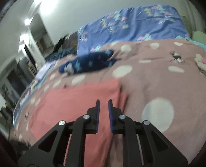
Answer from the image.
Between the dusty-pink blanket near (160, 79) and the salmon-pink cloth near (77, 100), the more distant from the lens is the salmon-pink cloth.
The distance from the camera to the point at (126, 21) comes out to 680 mm.
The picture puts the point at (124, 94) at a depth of 175 mm.
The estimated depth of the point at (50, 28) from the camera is 1280 mm.
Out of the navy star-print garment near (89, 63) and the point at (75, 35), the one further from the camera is the point at (75, 35).
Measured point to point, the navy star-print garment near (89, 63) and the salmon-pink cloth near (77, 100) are 189 mm apart.
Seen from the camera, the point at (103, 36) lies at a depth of 868 mm.
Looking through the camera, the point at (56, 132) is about 54 mm away.
